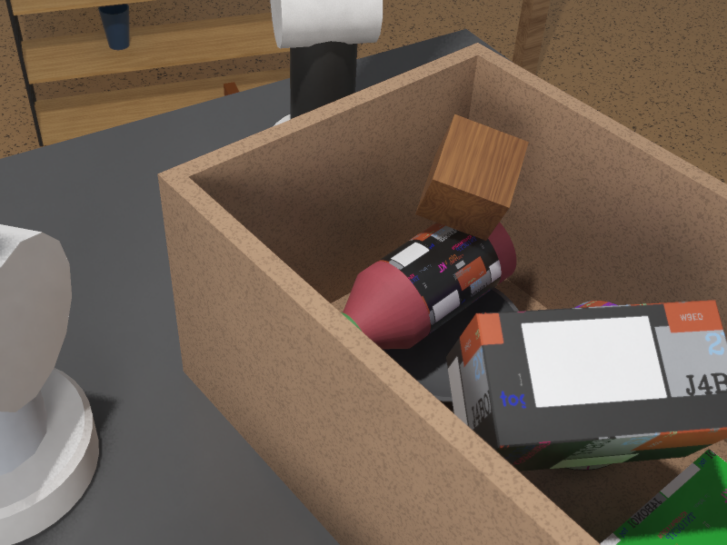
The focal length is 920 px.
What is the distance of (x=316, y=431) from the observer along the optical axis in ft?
1.652

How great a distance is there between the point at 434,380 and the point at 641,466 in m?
0.144

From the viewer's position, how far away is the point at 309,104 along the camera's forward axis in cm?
75.0

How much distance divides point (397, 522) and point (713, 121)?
2354 mm

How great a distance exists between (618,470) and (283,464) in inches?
8.46

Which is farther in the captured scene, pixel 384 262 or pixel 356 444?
pixel 384 262

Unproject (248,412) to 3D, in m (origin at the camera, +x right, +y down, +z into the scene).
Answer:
(-0.072, 0.087, 0.575)

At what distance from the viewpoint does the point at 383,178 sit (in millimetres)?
649

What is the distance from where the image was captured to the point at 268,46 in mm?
2372

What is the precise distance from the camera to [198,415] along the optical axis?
0.613 meters

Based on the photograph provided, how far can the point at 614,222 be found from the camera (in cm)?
60.9

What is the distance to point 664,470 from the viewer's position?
594mm

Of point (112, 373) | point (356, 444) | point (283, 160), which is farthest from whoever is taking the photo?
point (112, 373)

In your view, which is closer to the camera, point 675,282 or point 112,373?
point 675,282

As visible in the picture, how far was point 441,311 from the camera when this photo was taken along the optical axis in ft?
1.925

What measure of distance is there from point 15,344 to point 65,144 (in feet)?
1.331

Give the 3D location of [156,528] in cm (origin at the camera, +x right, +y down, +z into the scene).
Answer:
(-12.3, 15.3, 55.0)

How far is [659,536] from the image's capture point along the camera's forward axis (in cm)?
48.6

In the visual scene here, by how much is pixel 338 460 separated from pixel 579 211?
0.829 feet

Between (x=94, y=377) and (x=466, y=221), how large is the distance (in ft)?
0.902

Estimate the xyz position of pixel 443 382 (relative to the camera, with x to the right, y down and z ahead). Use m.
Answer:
(0.054, 0.074, 0.622)

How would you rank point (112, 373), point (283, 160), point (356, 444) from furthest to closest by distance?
point (112, 373) → point (283, 160) → point (356, 444)

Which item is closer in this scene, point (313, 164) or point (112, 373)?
point (313, 164)
